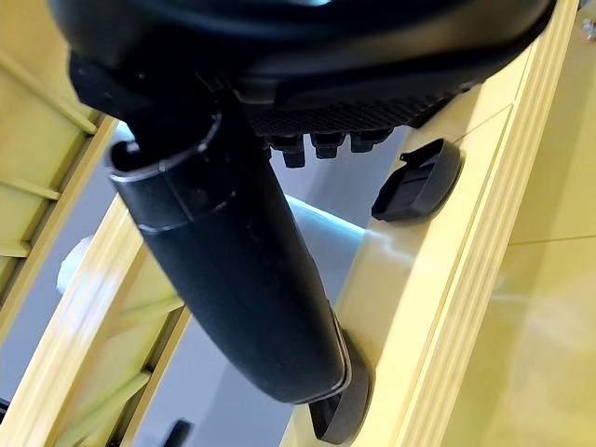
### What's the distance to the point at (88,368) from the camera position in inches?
around 12.8 inches

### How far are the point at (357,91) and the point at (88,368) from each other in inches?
around 16.4 inches

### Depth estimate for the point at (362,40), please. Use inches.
around 1.8 inches

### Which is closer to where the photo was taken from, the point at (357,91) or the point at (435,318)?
the point at (357,91)

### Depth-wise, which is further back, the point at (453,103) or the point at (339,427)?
the point at (453,103)

